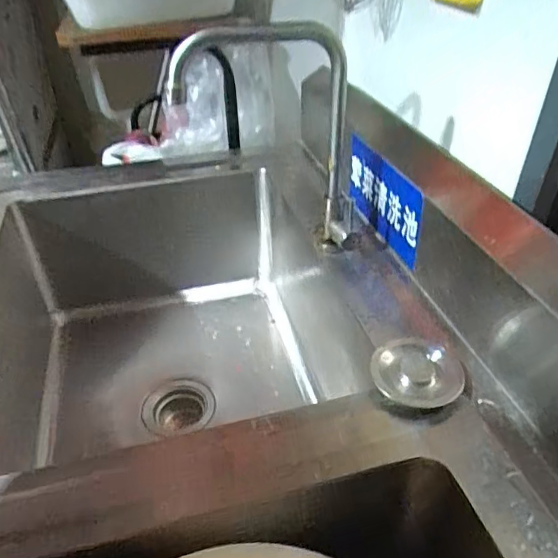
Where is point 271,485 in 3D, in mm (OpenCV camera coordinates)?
(-6, 162, 398)

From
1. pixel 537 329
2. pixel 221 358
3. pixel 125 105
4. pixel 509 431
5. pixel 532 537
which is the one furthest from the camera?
pixel 125 105

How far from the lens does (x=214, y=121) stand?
0.885m

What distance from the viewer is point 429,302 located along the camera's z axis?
557mm

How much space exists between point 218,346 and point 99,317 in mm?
226

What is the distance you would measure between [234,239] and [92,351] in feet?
1.100

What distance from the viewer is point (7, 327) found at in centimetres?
90.3

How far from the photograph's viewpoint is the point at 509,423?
1.426 ft

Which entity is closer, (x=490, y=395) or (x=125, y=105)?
(x=490, y=395)

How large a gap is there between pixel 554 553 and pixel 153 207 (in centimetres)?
71.6

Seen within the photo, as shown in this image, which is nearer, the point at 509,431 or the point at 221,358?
the point at 509,431

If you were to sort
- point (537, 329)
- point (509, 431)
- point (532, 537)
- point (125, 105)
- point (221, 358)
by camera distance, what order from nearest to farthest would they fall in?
point (532, 537) → point (509, 431) → point (537, 329) → point (221, 358) → point (125, 105)

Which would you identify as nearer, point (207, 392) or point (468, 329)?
point (468, 329)

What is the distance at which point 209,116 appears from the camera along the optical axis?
34.41 inches

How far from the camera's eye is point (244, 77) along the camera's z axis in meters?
0.909

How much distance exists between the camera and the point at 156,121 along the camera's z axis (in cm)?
118.1

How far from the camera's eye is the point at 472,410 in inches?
17.80

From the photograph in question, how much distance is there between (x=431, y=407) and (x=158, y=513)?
245 millimetres

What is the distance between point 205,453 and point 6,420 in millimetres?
684

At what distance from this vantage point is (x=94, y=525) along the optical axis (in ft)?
1.224

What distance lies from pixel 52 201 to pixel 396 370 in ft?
1.986

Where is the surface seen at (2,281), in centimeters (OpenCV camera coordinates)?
(-47.2, 0.5, 86.2)

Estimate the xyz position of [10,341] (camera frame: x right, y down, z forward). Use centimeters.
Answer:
(-48.6, 11.4, 91.3)
